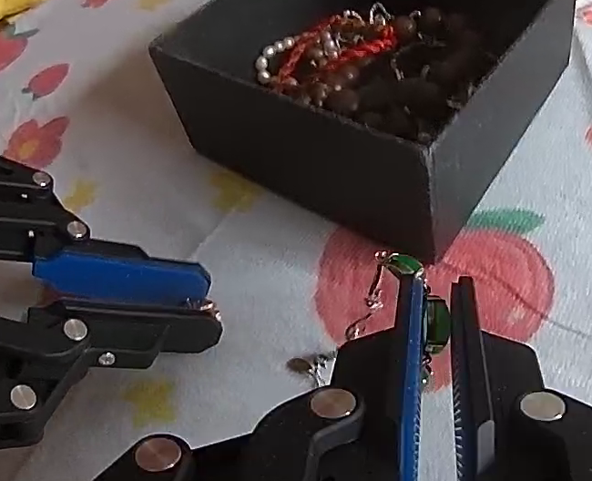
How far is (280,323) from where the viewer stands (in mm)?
189

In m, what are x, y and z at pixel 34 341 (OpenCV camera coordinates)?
(-0.072, 0.029, 0.139)

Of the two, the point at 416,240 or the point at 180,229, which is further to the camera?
the point at 180,229

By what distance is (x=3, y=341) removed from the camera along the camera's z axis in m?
0.13

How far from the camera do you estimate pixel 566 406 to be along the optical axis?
0.250 feet

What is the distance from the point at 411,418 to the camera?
83 millimetres

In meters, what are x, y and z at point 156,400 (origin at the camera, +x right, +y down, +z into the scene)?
(-0.049, 0.054, 0.182)

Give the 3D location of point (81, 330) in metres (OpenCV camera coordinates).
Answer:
(-0.062, 0.027, 0.151)

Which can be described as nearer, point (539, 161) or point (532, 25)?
point (532, 25)

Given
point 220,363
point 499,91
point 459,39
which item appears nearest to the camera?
point 499,91

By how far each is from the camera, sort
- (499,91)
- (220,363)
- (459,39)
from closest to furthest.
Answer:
1. (499,91)
2. (220,363)
3. (459,39)

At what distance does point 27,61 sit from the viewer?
14.06 inches

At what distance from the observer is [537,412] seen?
7.6cm

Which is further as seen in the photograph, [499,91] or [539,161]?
[539,161]

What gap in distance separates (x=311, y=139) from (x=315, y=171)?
0.02 m

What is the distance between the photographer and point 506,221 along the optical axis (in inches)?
7.46

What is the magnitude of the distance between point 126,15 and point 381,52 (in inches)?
8.86

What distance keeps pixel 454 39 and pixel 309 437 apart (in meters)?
0.20

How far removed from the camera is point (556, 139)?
0.673ft

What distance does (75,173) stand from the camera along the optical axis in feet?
0.87

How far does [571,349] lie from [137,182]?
0.19 meters

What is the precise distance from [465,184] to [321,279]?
0.194 ft

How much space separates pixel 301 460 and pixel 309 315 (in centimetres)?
11.5
